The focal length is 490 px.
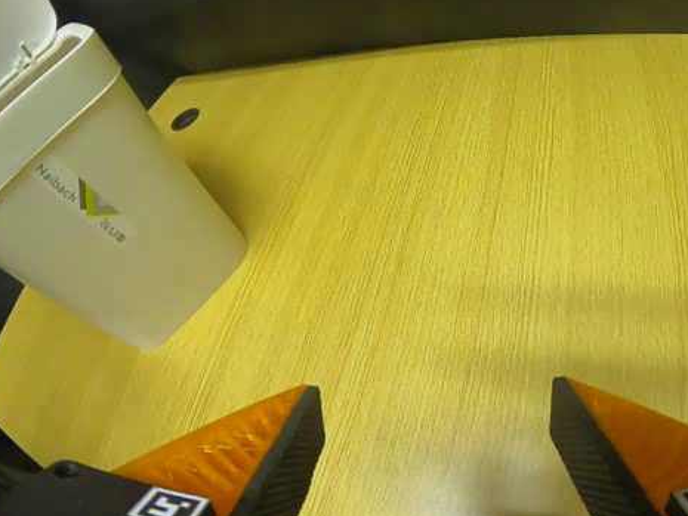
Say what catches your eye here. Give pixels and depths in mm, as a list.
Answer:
- white garbage bin [93,229]: 357 mm
- wooden tabletop [552,258]: 369 mm

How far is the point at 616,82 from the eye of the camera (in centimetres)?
44.7

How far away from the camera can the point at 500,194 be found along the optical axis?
426mm

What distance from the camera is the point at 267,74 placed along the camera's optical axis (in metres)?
0.73

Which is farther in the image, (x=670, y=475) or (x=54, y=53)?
(x=54, y=53)

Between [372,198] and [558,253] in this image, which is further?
[372,198]

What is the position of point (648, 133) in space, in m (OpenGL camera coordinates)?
(0.306, 0.135, -0.393)

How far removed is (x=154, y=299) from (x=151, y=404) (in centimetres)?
12.7

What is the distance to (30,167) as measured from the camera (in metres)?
0.29

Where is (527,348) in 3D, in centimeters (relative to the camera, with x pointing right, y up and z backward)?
(13.5, -8.2, -33.8)

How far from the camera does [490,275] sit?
385 millimetres

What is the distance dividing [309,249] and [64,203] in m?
0.24

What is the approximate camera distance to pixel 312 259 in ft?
1.53

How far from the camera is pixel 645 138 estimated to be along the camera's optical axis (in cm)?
39.1

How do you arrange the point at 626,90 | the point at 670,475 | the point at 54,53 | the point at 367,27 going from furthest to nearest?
the point at 367,27 > the point at 626,90 > the point at 54,53 > the point at 670,475

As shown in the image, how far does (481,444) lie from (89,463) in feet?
1.40

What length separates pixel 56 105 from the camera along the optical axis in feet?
0.92

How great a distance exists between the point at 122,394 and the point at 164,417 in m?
0.08
